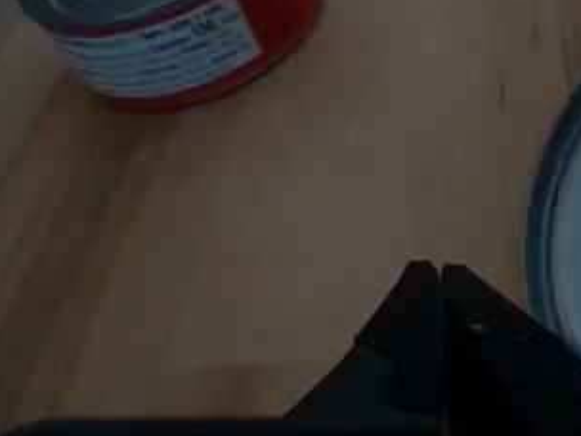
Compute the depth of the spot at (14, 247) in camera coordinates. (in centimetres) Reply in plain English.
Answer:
In this image, the depth of the spot at (14, 247) is roughly 16.9 centimetres.
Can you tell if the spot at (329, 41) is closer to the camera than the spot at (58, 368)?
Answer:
no
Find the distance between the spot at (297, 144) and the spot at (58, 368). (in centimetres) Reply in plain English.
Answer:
The spot at (58, 368) lies at a distance from the spot at (297, 144) of about 7.3 centimetres.
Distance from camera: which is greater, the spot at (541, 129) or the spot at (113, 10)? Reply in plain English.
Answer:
Of the spot at (541, 129) and the spot at (113, 10), the more remote from the camera is the spot at (113, 10).
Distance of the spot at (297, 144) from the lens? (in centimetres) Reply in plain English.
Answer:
Seen from the camera, the spot at (297, 144) lies at a depth of 15.9 centimetres.
